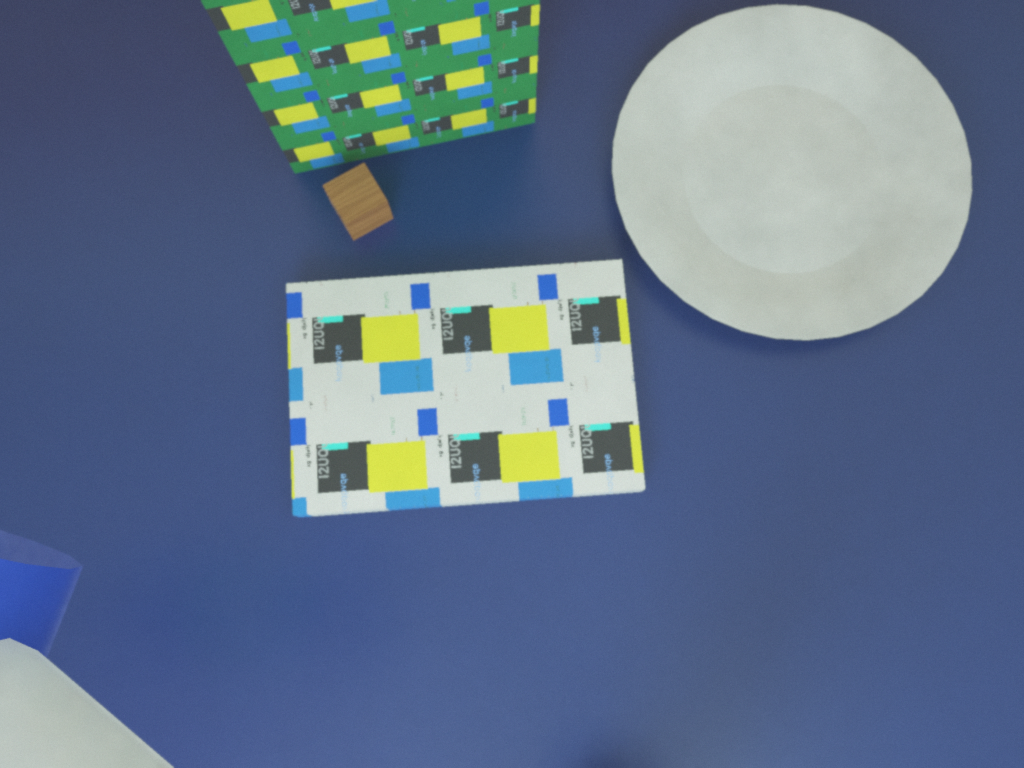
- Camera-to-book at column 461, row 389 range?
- Depth: 26.8 inches.
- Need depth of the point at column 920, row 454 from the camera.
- Close to 27.2 inches.
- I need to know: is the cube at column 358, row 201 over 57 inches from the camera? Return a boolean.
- False
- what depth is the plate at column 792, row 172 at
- It's roughly 28.8 inches from the lens.
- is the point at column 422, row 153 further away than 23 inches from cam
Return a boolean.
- True
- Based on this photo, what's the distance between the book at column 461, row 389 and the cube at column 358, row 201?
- Looks like 6.2 inches.
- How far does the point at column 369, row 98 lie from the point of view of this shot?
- It's about 25.8 inches away.
